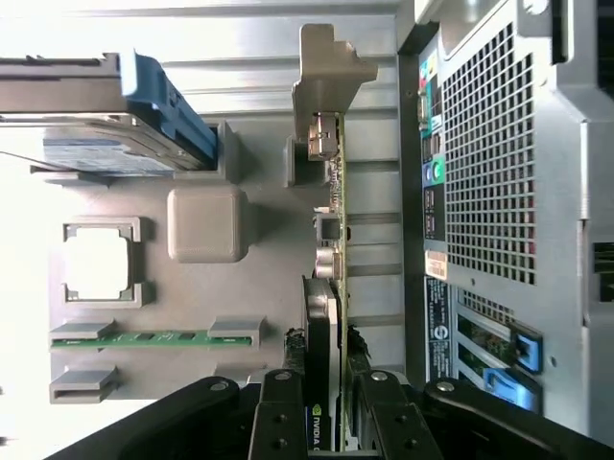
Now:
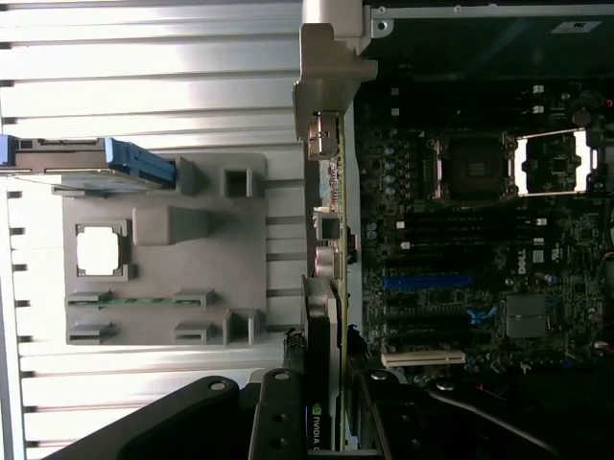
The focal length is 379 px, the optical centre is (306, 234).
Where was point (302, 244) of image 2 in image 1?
[392, 253]
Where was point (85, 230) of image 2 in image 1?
[78, 233]
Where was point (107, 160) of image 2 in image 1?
[125, 92]
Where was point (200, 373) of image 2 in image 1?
hidden
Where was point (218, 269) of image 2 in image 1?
[272, 290]
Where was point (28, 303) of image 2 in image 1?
out of view
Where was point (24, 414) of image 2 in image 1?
out of view
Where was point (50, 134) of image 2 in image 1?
hidden
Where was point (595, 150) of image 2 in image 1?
out of view
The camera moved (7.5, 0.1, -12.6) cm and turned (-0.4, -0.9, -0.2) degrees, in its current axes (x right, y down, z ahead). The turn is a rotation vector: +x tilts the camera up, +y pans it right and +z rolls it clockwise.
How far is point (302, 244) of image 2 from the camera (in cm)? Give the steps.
Match in image 1: (392, 253)
Lens distortion: small
With the camera's turn undone = (392, 253) rotated by (0.4, 0.9, 0.2) degrees = (398, 251)
Disparity in x = 398 - 302 = 96 px
Pixels from centre = 398 - 306 = 92 px
Depth = (focal length * move right - pixels from centre * move ahead) / disparity = (379 * 7.5 - 92 * (-12.6)) / 96 = (2842.5 - (-1159.2)) / 96 = 4001.7 / 96 = 41.7 cm
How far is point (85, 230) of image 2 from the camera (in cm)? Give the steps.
Match in image 1: (78, 233)
Lens distortion: small
With the camera's turn undone = (78, 233) rotated by (0.4, 0.9, 0.2) degrees = (86, 230)
Disparity in x = 86 - 85 = 1 px, too small to triangulate
Depth ~ 39.4 cm
